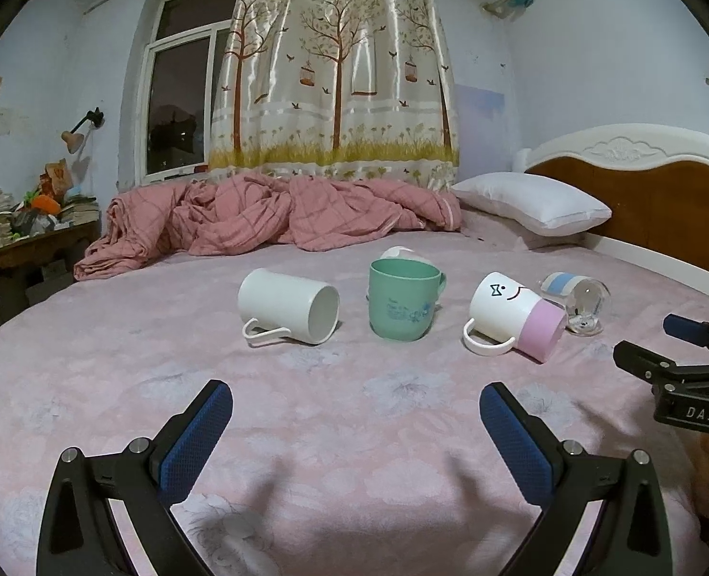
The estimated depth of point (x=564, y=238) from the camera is 0.89 m.
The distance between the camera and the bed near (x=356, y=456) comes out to 0.17 m.
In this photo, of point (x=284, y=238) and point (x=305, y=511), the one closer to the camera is point (x=305, y=511).
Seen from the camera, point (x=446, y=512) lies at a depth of 0.12 m.
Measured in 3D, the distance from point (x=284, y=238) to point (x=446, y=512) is 1.01 m.
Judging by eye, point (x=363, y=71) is 1.11 m from the camera.
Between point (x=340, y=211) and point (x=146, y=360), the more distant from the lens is point (x=340, y=211).
